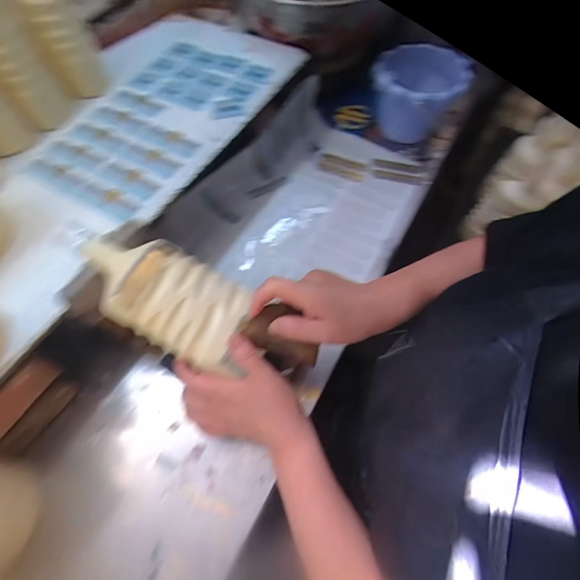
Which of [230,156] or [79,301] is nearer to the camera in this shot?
[79,301]

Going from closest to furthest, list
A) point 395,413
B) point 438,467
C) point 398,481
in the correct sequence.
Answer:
point 438,467 < point 398,481 < point 395,413

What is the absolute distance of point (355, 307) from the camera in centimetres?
33.5

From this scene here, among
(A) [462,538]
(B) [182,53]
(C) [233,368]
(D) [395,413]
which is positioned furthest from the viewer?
(B) [182,53]

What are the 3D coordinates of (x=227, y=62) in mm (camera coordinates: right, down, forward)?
(-107, -392, 587)

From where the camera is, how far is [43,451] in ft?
1.440

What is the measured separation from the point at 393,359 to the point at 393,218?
321 millimetres

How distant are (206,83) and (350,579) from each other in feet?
2.162

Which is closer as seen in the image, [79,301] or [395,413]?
[395,413]

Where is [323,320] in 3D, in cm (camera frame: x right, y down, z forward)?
(3.2, 3.0, 32.9)

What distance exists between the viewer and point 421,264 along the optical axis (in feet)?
1.374

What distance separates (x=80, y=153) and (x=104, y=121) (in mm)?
74

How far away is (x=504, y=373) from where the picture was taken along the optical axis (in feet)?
0.809

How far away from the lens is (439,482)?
252 mm

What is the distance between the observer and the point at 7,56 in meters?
0.441

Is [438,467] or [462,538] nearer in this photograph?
[462,538]

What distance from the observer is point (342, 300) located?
1.089ft

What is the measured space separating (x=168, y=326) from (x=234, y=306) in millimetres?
73

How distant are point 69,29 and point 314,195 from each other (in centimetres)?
42.5

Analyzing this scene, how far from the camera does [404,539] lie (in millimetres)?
264

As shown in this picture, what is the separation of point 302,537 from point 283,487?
0.044 m

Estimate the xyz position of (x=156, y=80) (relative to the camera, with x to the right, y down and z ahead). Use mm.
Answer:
(-222, -347, 566)

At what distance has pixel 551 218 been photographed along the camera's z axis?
349mm
